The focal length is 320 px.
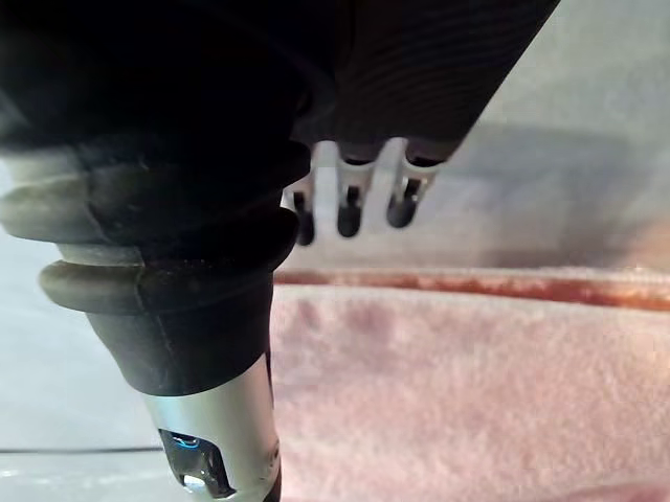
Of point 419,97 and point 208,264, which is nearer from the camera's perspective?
point 208,264

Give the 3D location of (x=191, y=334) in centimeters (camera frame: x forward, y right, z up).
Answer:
(6.6, -2.8, -1.5)

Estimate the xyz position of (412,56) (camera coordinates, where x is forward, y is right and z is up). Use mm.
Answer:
(68, 19, 44)

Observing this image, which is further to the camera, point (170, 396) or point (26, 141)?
point (170, 396)

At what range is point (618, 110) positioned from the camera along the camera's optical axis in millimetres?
191

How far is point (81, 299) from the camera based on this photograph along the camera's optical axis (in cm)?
5.6

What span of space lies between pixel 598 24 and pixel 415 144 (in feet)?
0.551

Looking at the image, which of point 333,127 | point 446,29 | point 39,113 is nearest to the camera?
point 39,113

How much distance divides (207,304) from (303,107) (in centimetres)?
4.5

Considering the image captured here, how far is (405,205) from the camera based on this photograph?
7.30 inches

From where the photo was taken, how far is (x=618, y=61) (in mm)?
180

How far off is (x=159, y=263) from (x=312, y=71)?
0.046m

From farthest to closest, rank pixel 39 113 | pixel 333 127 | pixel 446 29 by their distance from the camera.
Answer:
pixel 333 127
pixel 446 29
pixel 39 113

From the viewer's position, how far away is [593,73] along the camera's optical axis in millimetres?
184

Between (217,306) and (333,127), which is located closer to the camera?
(217,306)

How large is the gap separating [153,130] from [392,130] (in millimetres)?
71

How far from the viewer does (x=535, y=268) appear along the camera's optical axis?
0.220 m

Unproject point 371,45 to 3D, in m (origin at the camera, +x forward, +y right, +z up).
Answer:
(0.063, 0.009, 0.043)

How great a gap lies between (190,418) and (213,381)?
0.014m

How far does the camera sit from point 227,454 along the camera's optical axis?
0.297 ft

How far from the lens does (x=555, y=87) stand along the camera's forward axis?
18.9 centimetres

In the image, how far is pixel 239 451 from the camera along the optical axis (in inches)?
3.64

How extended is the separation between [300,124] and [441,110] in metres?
0.041
